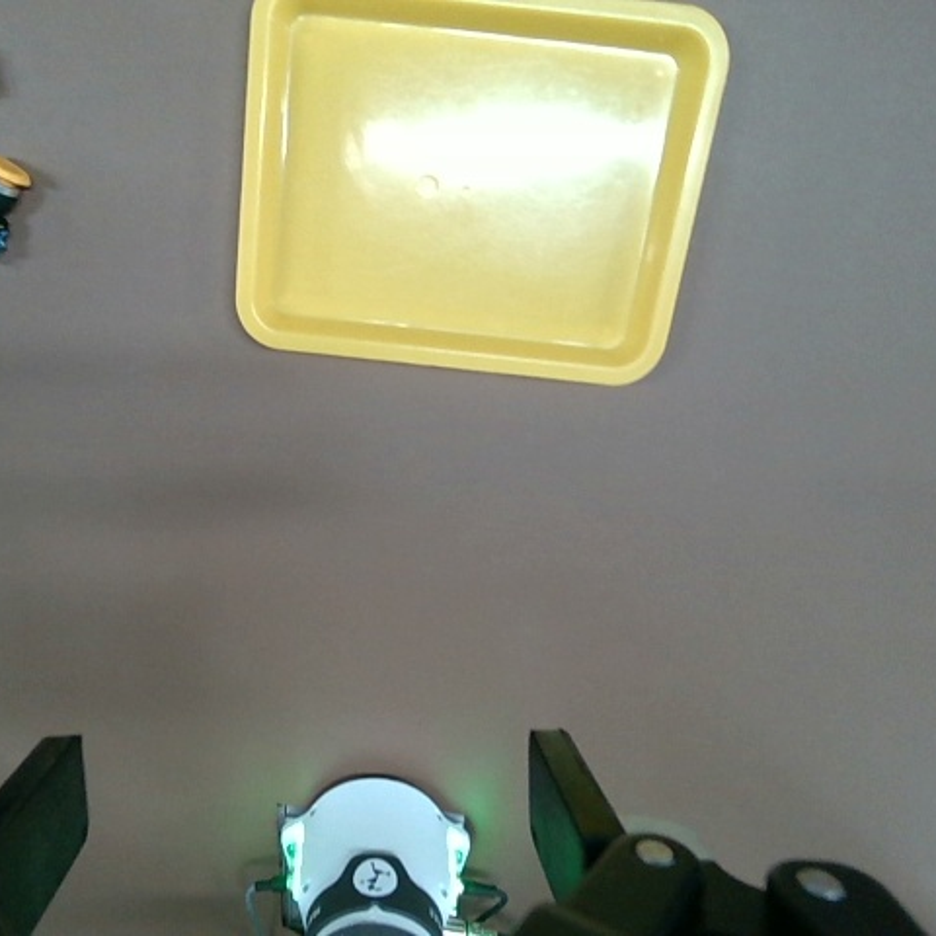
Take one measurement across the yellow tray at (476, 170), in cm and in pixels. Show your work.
Physical span ≈ 33.1 cm
Edges: (244, 167), (696, 196)
Span in pixels = √((696 − 244)² + (196 − 167)²) = 453 px
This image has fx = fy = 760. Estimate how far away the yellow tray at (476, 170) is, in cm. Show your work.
Distance = focal length × physical span / span in pixels = 760 × 33.1 / 453 = 55.5 cm
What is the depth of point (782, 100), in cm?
54.6
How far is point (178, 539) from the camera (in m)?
0.670
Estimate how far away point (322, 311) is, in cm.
60.4
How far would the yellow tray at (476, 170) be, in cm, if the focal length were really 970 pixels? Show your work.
Distance = focal length × physical span / span in pixels = 970 × 33.1 / 453 = 70.9 cm
